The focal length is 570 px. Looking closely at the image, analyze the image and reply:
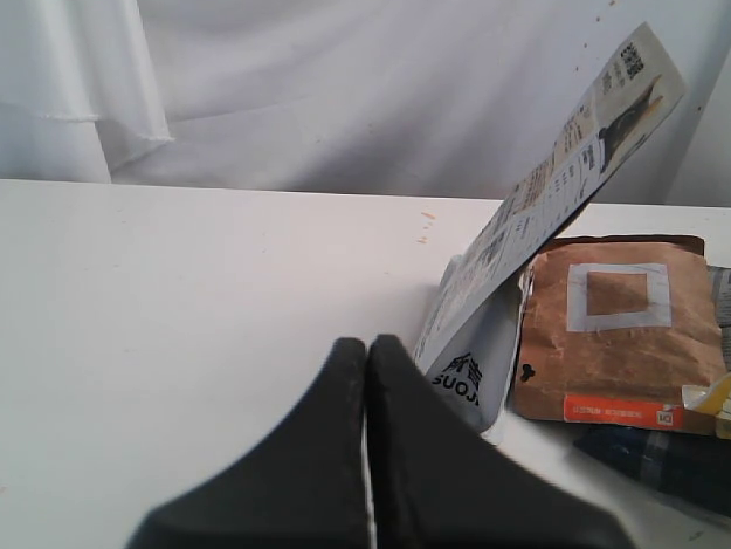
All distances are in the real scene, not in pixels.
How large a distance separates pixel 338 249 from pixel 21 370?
27.3 cm

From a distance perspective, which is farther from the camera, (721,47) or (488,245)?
(721,47)

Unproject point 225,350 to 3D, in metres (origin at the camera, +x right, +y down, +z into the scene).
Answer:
(-0.105, 0.057, 0.433)

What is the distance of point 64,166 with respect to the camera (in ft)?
2.139

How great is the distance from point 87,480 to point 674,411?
13.32 inches

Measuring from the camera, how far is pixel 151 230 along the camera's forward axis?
56.9cm

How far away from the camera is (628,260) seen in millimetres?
412

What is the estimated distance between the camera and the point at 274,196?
24.98 inches

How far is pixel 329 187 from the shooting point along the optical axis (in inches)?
30.34

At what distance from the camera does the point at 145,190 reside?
0.632m

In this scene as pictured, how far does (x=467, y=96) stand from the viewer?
29.14 inches

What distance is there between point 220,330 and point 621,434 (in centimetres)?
28.7

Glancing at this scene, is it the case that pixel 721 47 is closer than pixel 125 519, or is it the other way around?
pixel 125 519

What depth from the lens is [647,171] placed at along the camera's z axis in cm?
83.7

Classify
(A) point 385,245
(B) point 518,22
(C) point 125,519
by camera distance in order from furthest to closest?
(B) point 518,22, (A) point 385,245, (C) point 125,519

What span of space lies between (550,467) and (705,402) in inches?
3.73

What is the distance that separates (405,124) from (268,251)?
0.303 meters

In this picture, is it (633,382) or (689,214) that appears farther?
(689,214)

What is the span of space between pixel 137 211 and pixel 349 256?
233 mm

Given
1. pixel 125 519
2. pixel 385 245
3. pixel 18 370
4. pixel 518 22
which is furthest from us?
pixel 518 22

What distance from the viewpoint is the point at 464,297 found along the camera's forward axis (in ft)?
1.138

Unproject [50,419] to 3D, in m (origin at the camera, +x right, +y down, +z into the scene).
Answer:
(-0.201, 0.092, 0.376)

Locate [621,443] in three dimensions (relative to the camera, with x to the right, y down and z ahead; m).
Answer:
(0.149, 0.098, 0.345)
